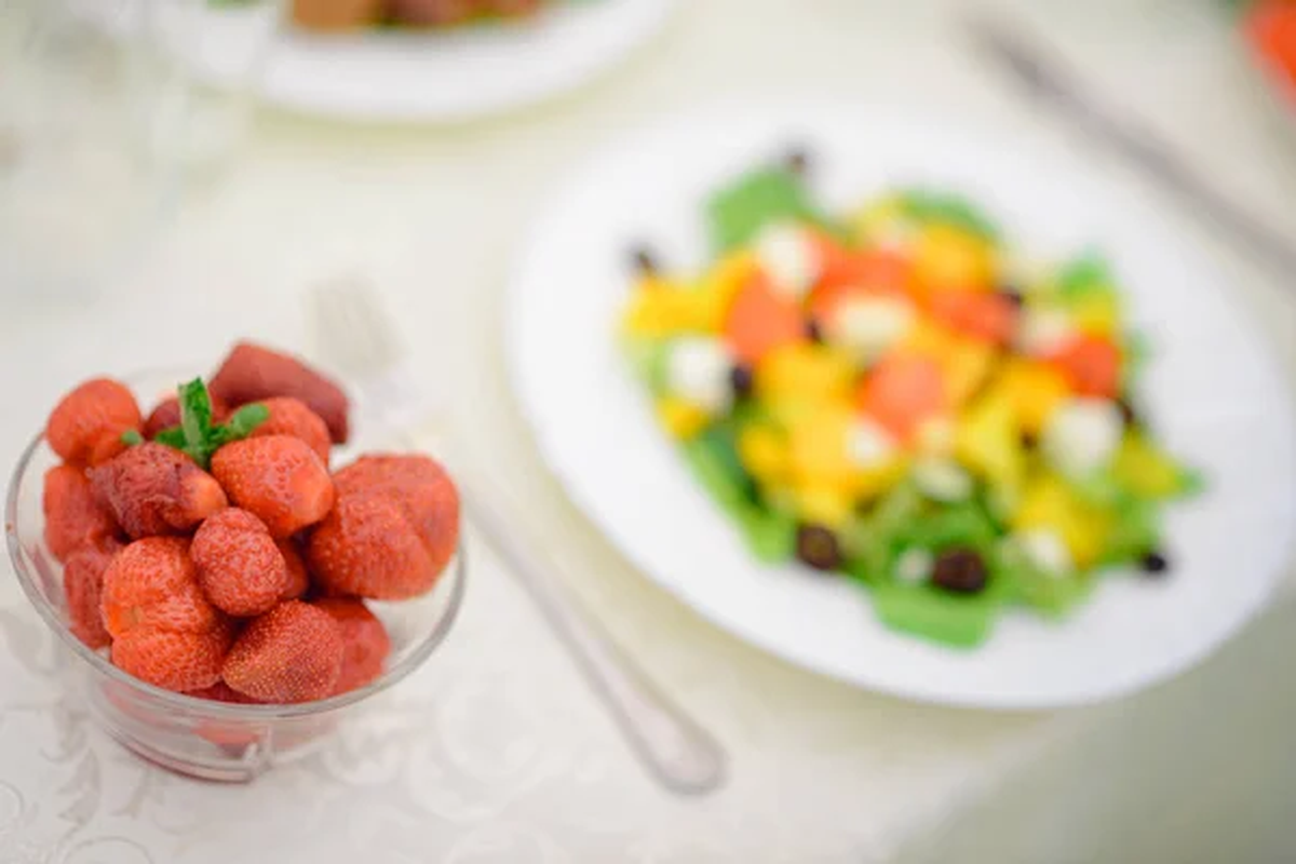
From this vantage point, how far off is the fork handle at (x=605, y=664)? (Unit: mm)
539 mm.
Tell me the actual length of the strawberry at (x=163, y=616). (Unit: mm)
35 mm.
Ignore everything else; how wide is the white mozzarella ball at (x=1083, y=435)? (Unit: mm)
23 mm.
